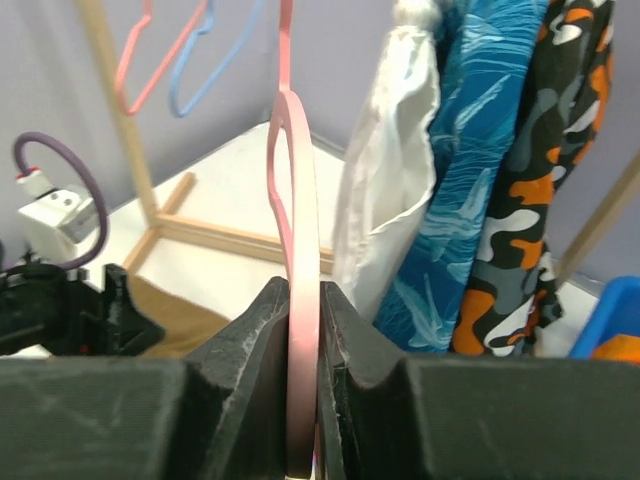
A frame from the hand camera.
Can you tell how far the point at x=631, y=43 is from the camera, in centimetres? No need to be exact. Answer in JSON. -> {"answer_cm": 50}
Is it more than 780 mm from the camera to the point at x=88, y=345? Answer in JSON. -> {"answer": false}
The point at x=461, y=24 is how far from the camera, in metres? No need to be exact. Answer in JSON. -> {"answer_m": 0.26}
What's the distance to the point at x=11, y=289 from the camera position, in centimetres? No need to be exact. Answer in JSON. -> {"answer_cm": 32}
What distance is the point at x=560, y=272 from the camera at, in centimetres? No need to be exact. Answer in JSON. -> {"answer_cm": 55}
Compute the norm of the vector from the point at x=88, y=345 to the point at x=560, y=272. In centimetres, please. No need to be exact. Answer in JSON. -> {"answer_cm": 54}
